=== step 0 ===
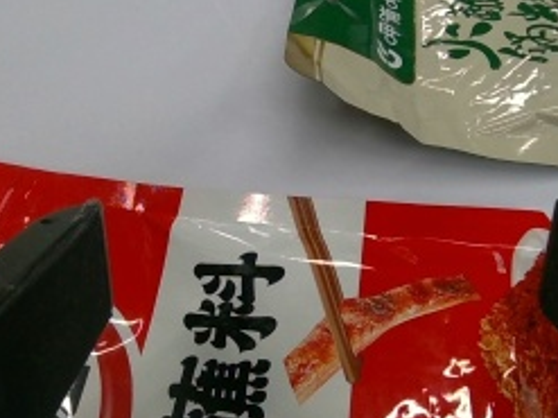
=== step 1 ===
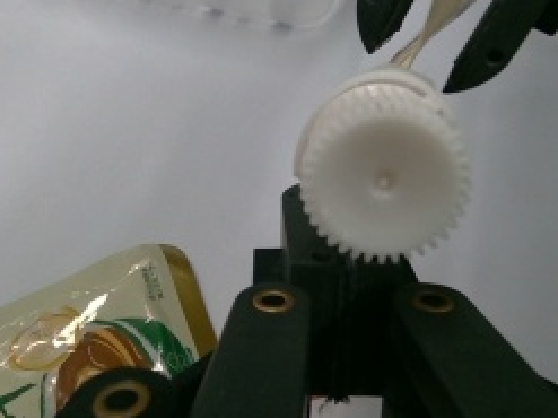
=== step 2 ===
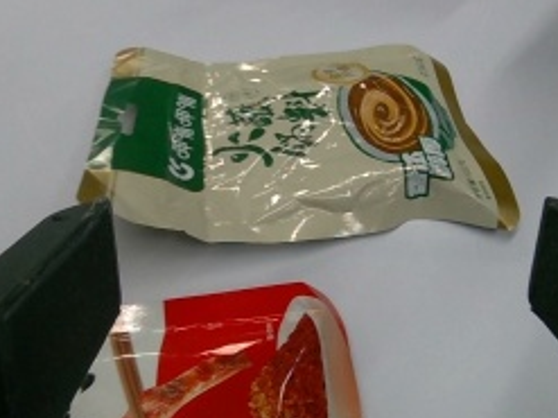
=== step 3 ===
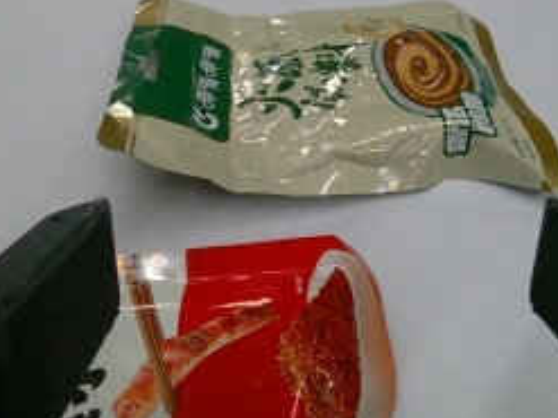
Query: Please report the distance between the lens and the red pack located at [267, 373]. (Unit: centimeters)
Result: 13.5
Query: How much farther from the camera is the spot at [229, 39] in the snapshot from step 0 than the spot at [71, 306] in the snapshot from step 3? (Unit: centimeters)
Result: 12.2
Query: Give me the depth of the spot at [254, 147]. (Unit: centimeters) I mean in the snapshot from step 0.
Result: 17.3
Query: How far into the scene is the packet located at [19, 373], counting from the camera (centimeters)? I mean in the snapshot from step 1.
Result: 18.4
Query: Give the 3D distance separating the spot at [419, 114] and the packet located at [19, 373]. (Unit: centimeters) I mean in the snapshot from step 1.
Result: 18.0
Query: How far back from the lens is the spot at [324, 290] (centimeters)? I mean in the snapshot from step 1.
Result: 8.4
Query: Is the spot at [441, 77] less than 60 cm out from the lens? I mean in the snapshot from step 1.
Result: yep
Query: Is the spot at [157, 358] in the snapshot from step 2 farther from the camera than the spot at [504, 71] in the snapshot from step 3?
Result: nope
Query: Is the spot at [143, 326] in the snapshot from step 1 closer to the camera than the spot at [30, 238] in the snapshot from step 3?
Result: nope
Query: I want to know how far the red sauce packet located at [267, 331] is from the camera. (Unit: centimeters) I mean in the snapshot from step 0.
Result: 12.9
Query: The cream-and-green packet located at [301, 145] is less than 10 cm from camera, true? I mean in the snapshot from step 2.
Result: nope
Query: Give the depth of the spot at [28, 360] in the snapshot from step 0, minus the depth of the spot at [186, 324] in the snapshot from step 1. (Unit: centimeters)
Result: -13.4
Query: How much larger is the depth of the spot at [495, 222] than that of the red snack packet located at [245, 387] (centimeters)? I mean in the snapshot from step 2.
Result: 5.2
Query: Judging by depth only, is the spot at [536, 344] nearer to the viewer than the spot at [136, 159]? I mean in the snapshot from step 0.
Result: yep
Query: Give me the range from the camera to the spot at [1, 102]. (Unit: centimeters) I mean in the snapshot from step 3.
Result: 22.1
